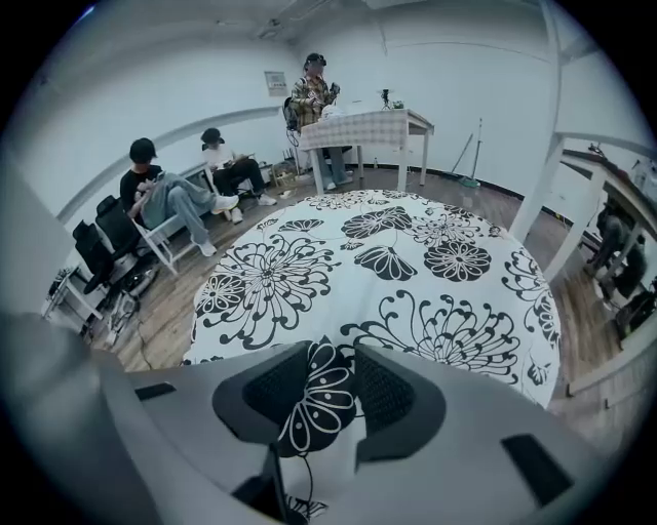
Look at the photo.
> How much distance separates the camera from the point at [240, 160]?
1.60m.
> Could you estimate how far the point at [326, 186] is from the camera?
1.79m.
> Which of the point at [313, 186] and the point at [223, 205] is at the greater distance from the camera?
The point at [313, 186].
